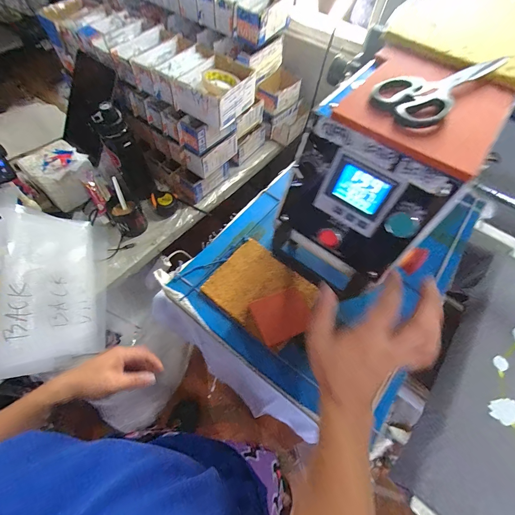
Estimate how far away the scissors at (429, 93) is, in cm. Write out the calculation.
Edges: (372, 88), (506, 63)
True span parallel to the image plane ≈ 13.8 cm
Span in the image = √((506 - 372)² + (88 - 63)²) = 136 px
Focal length ≈ 280 px
Distance = focal length · true span / span in the image = 280 · 13.8 / 136 = 28.4 cm
